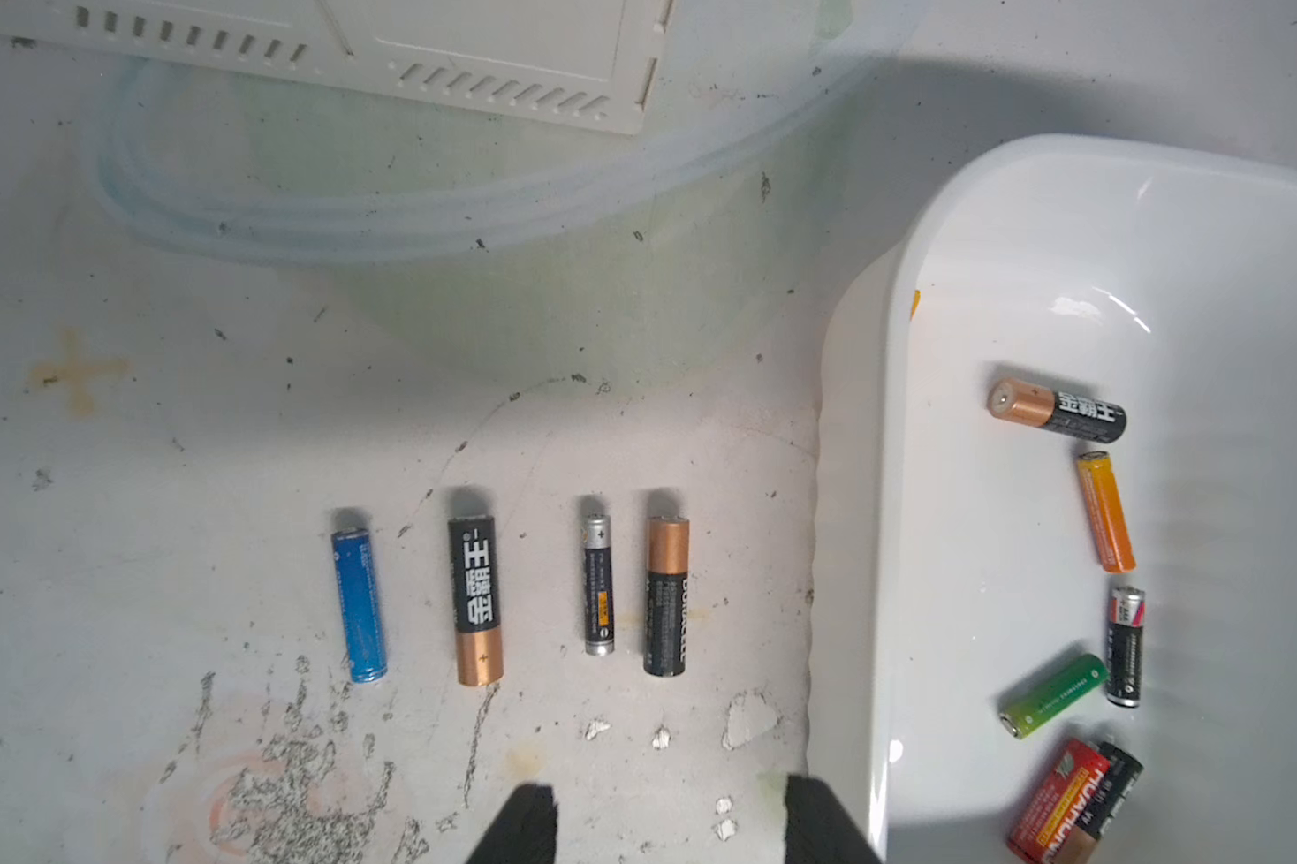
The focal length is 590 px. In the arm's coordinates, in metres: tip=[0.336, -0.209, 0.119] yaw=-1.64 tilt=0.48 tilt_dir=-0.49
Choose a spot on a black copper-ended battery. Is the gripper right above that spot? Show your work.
Black copper-ended battery: at (666, 532)
Where the gripper would land: (607, 603)
Gap right in the image ≈ 0.019 m
Gap up in the image ≈ 0.021 m
Image right, in the arm's axes = (cos(yaw), sin(yaw)) = (cos(-1.64), sin(-1.64)) = (-0.069, -0.998)
Image up, in the arm's axes = (-sin(yaw), cos(yaw)) = (0.998, -0.069)
Move = gap right × image right + gap up × image up = 0.019 × (-0.069, -0.998) + 0.021 × (0.998, -0.069) = (0.020, -0.020) m
Target = tip + move = (0.336, -0.209) + (0.020, -0.020) = (0.356, -0.229) m
Length of the move = √(0.020² + (-0.020)²) = 0.028 m
Lined up (within 0.02 m)? 0.028 ≥ 0.02, so no
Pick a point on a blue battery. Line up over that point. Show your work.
Blue battery: at (354, 568)
Where the gripper would land: (607, 603)
Gap right in the image ≈ -0.076 m
Gap up in the image ≈ 0.014 m
Image right, in the arm's axes = (cos(yaw), sin(yaw)) = (cos(-1.64), sin(-1.64)) = (-0.069, -0.998)
Image up, in the arm's axes = (-sin(yaw), cos(yaw)) = (0.998, -0.069)
Move = gap right × image right + gap up × image up = -0.076 × (-0.069, -0.998) + 0.014 × (0.998, -0.069) = (0.019, 0.075) m
Target = tip + move = (0.336, -0.209) + (0.019, 0.075) = (0.355, -0.134) m
Length of the move = √(0.019² + 0.075²) = 0.077 m
Lined up before moving (within 0.02 m)? 0.077 ≥ 0.02, so no
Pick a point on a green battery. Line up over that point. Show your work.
Green battery: at (1079, 678)
Where the gripper would land: (607, 603)
Gap right in the image ≈ 0.176 m
Gap up in the image ≈ -0.036 m
Image right, in the arm's axes = (cos(yaw), sin(yaw)) = (cos(-1.64), sin(-1.64)) = (-0.069, -0.998)
Image up, in the arm's axes = (-sin(yaw), cos(yaw)) = (0.998, -0.069)
Move = gap right × image right + gap up × image up = 0.176 × (-0.069, -0.998) + (-0.036) × (0.998, -0.069) = (-0.048, -0.173) m
Target = tip + move = (0.336, -0.209) + (-0.048, -0.173) = (0.288, -0.382) m
Length of the move = √((-0.048)² + (-0.173)²) = 0.180 m
Lined up before moving (within 0.02 m)? 0.180 ≥ 0.02, so no
